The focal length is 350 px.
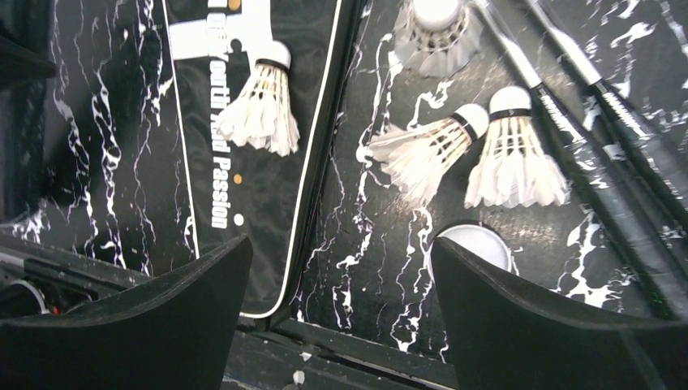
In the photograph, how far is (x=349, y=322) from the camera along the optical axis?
34.0 centimetres

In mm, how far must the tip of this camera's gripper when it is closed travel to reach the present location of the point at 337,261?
184

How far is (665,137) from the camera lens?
0.750 ft

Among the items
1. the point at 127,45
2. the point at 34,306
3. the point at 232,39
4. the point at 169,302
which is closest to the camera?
the point at 169,302

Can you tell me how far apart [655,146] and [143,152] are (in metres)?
0.43

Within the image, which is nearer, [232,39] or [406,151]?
[406,151]

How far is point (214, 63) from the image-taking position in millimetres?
305

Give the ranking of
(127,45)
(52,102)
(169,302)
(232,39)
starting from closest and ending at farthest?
(169,302) → (232,39) → (127,45) → (52,102)

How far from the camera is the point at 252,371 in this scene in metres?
0.39

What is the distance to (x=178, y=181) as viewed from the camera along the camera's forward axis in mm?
362

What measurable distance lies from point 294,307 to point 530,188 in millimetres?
246

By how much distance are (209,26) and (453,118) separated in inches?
8.57

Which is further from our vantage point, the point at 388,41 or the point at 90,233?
the point at 90,233

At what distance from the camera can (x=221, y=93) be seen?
310 mm

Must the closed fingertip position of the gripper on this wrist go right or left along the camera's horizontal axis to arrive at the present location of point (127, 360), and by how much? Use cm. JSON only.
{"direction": "left", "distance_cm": 4.0}

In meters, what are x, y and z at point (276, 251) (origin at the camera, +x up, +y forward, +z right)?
(-0.048, 0.320, -0.062)

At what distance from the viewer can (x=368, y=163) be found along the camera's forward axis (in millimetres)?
300

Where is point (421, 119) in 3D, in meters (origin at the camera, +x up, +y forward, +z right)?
(0.064, 0.280, 0.061)

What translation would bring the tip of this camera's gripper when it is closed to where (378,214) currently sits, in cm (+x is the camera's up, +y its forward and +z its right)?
(0.6, 15.8, 3.1)

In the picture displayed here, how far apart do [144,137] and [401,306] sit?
309 mm

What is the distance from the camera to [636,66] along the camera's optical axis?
233 mm

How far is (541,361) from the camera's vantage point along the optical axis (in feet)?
0.22

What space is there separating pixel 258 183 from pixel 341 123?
9.3 centimetres

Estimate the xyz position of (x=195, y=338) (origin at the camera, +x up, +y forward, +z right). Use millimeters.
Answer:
(-38, 96, -41)

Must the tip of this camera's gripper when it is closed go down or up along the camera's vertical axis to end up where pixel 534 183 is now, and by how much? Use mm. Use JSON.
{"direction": "up", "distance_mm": 30}

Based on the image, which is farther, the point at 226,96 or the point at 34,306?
the point at 34,306

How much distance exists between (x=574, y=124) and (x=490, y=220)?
91 mm
